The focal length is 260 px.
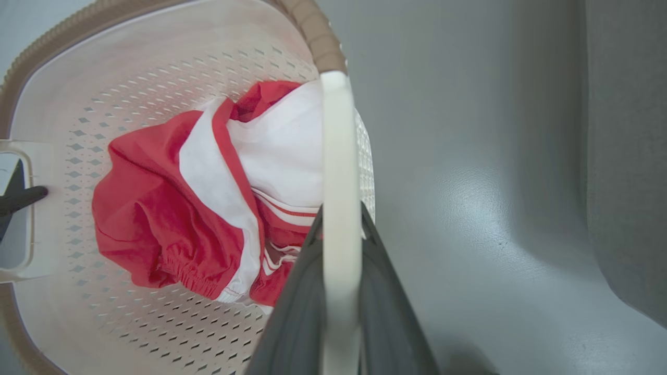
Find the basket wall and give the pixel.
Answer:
[156, 67]

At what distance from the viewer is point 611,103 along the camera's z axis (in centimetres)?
18.0

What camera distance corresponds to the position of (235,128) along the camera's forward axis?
19.6cm

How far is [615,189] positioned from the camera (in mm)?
173
